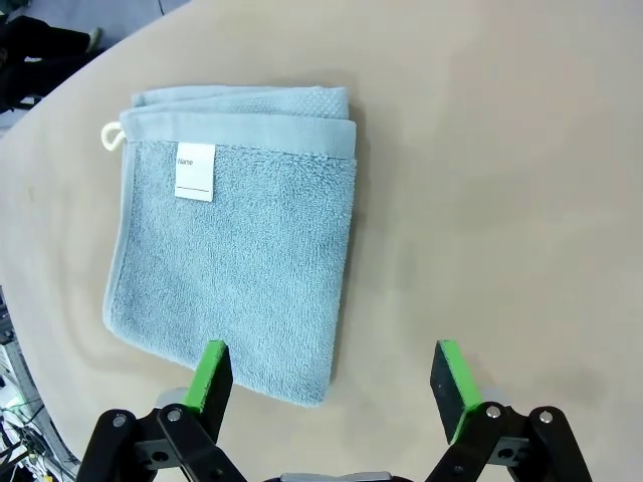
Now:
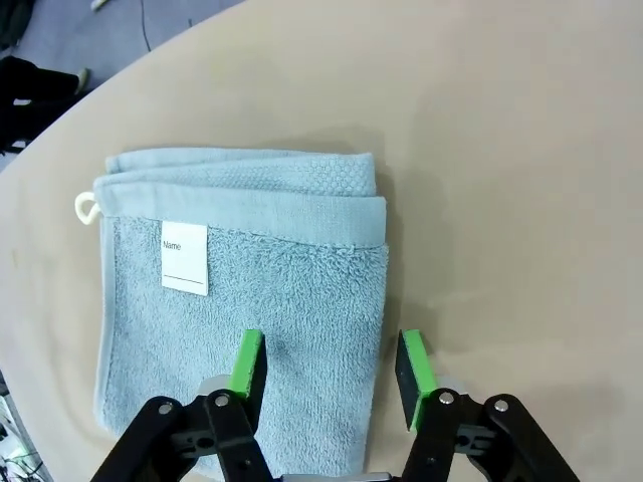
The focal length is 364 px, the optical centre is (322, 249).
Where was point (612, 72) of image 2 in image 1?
[553, 32]
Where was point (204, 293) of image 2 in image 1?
[209, 200]
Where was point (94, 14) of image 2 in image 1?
out of view
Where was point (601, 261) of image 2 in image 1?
[538, 186]
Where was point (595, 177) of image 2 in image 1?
[532, 115]
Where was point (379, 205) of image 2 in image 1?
[349, 126]
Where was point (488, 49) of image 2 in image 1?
[446, 12]
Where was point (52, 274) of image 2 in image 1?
[70, 204]
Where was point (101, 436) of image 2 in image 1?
[102, 359]
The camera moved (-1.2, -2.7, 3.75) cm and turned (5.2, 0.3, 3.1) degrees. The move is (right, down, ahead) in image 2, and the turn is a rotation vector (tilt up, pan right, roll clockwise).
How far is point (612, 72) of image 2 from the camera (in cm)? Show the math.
Same point in image 1: (553, 32)
Lens distortion: too large to triangulate
Depth: about 10.1 cm
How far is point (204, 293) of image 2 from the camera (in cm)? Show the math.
Same point in image 1: (209, 200)
Lens distortion: small
Corrected for the turn = (209, 200) rotated by (-5.2, -0.3, -3.1) degrees = (206, 239)
Shift in y = 239 - 293 = -54 px
Pixels from centre = 239 - 249 = -10 px
Depth = (focal length * move down - pixels from centre * move ahead) / shift = (364 * (-2.7) - (-10) * 3.75) / (-54) = (-982.8 - (-37.5)) / (-54) = -945.3 / (-54) = 17.5 cm
